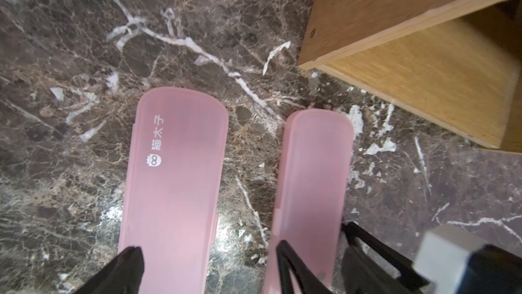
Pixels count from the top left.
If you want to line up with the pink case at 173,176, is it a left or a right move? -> I'm going with left.
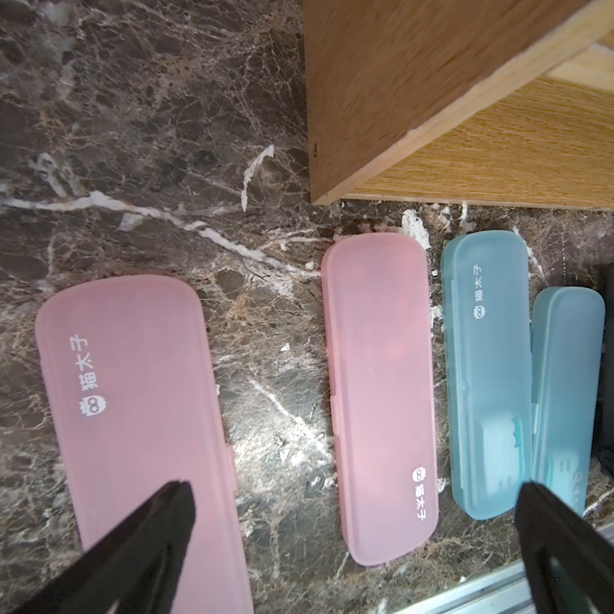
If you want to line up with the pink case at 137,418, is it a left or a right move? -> I'm going with left.
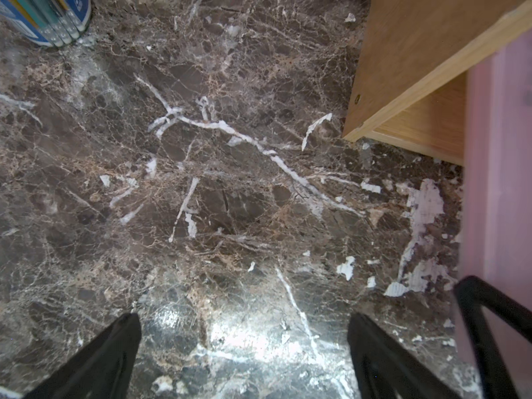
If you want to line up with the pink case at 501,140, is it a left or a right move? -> I'm going with right.
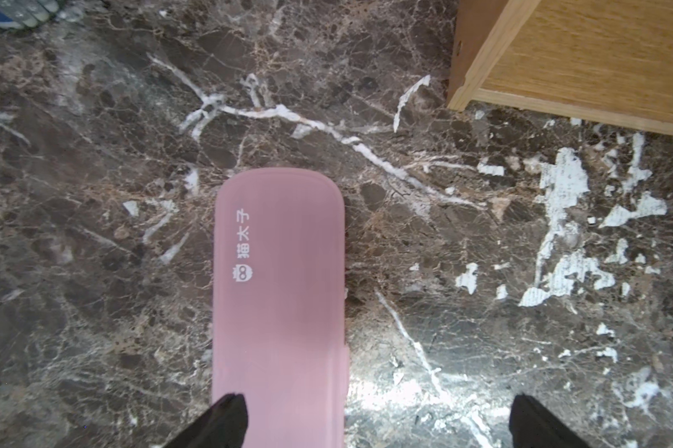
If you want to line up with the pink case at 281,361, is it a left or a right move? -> I'm going with left.
